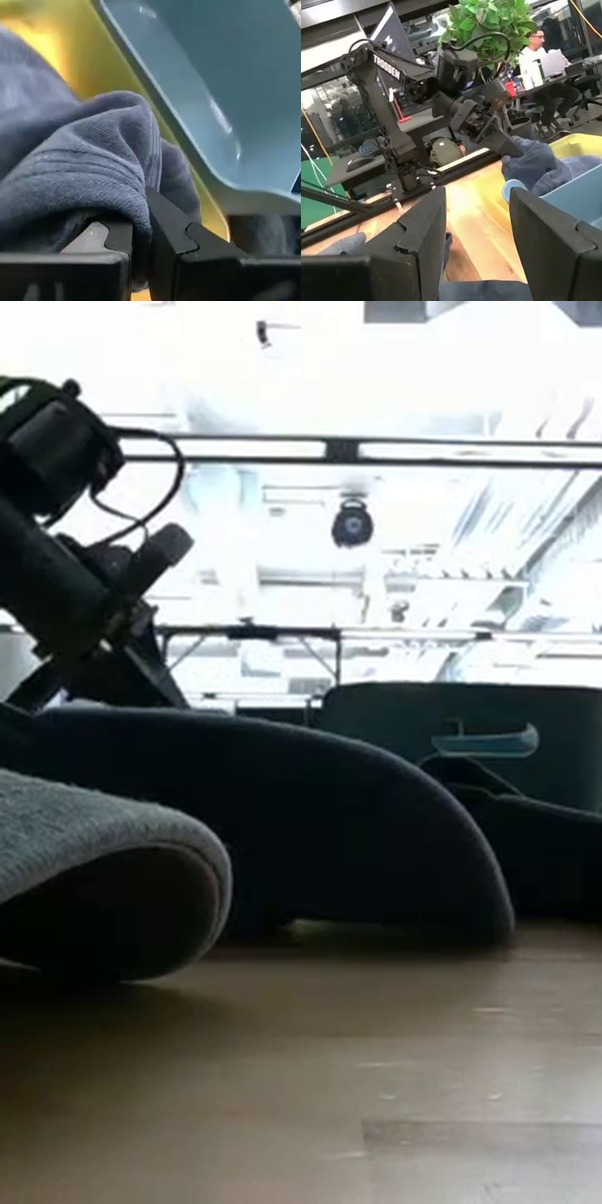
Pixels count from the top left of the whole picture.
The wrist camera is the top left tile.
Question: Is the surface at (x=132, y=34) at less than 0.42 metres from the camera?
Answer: Yes.

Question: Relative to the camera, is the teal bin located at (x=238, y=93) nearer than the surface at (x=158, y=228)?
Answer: No.

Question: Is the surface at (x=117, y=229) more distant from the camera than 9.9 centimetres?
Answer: No.

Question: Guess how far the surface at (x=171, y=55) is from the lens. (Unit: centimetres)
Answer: About 34.0 centimetres.

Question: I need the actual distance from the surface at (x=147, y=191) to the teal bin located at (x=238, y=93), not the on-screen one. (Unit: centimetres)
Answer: It comes to 27.6 centimetres.

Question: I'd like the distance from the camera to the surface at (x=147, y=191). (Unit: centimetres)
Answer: Approximately 9.9 centimetres.

